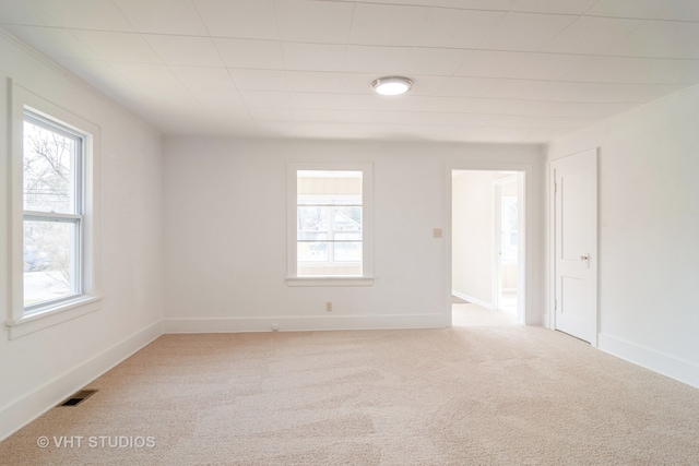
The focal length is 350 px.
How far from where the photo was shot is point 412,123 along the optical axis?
144 inches

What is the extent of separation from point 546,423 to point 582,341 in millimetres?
2181

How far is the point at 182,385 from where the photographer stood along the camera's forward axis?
2760 millimetres

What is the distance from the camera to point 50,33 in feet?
6.66

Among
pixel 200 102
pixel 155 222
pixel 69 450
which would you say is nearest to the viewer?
pixel 69 450

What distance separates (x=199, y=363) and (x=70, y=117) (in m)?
2.28

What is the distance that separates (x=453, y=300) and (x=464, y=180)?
88.3 inches

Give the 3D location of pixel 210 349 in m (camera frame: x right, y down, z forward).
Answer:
(-1.45, 1.22, 3.61)

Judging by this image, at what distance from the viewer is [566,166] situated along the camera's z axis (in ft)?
13.6

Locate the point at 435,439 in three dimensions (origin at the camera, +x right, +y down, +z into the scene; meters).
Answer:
(0.51, 1.22, 2.05)

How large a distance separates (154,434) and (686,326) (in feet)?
13.2

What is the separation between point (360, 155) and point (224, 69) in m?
2.21

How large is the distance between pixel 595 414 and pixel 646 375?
1.07 metres

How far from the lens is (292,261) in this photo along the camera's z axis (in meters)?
4.33

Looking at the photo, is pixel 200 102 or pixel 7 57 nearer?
pixel 7 57

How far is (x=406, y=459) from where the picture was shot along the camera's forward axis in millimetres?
1866

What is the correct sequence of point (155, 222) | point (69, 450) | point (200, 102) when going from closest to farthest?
point (69, 450) < point (200, 102) < point (155, 222)

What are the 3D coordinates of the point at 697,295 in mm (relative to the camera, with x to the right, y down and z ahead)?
(2763, 494, 2750)

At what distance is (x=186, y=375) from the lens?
9.68 feet

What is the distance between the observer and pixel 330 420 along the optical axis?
2.25 m

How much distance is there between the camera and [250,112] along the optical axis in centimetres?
335

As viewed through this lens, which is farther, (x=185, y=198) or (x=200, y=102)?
(x=185, y=198)

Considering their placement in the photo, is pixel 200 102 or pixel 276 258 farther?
pixel 276 258
